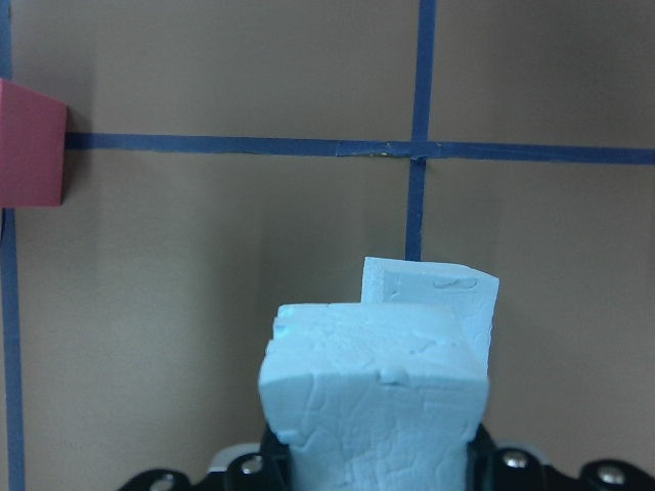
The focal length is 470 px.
- How far is the held block seen at column 373, row 409 from me, looking through this camera (cm)? Round it. Format: JSON
- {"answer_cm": 12}
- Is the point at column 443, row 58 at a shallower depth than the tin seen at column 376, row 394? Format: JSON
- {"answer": null}
